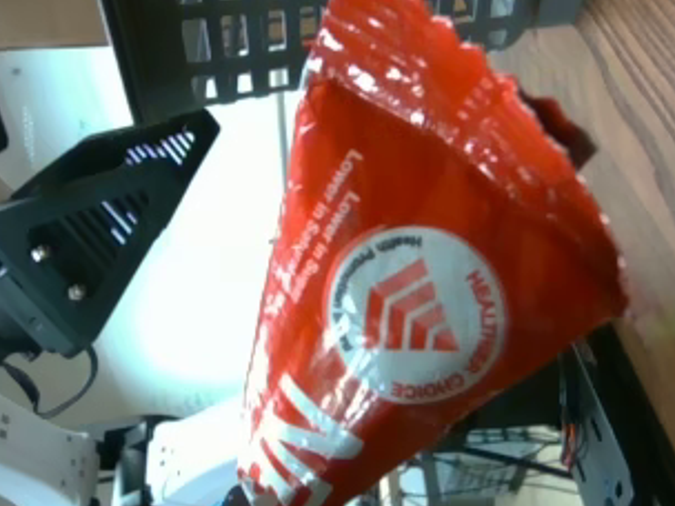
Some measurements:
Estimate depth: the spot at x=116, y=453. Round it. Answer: 0.57 meters, roughly.
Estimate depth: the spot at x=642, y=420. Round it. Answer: 0.39 meters, roughly.
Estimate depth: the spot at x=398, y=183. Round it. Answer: 0.07 meters, roughly.
